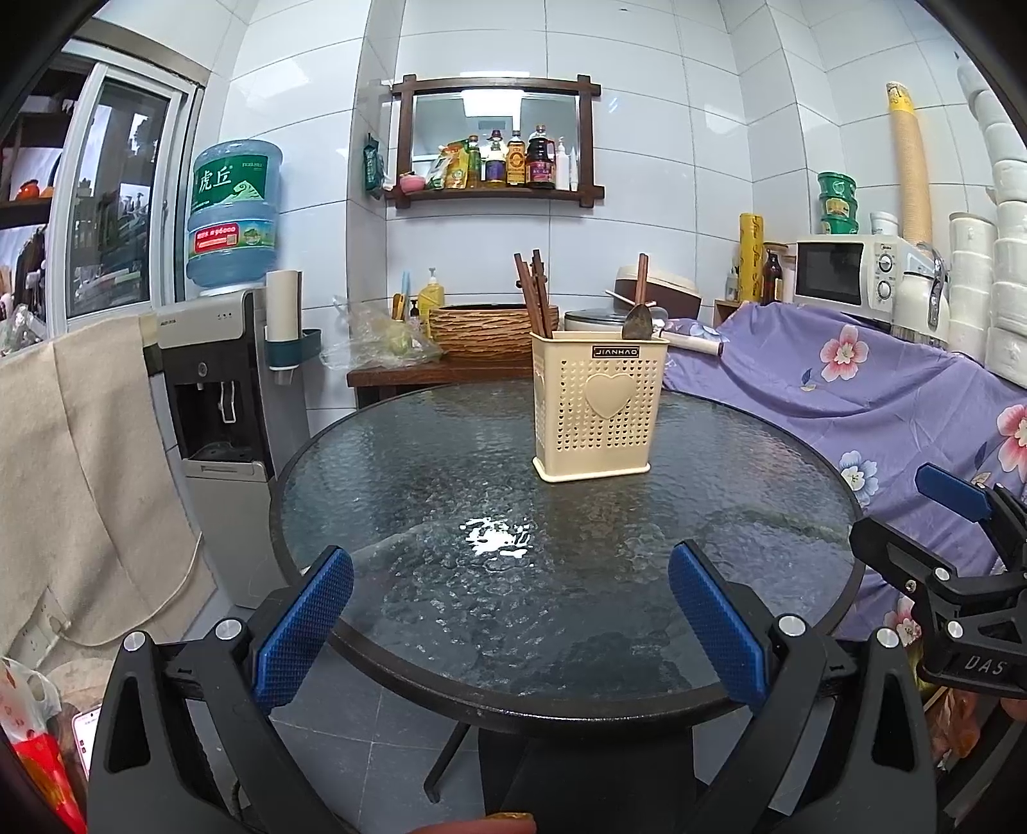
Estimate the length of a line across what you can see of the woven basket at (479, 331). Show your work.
Real span ≈ 14.1 cm
Opposite edges: (480, 305), (481, 358)
Span in the image = √((481 − 480)² + (358 − 305)²) = 53 px
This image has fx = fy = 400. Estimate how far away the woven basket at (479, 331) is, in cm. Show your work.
Distance from the camera = focal length × real span ÷ span in the image = 400 × 14.1 ÷ 53 = 106.4 cm
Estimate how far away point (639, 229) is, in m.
1.30
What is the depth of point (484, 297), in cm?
137.4
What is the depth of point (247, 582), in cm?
94.3
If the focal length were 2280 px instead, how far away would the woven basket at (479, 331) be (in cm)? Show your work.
Distance from the camera = focal length × real span ÷ span in the image = 2280 × 14.1 ÷ 53 = 606.6 cm
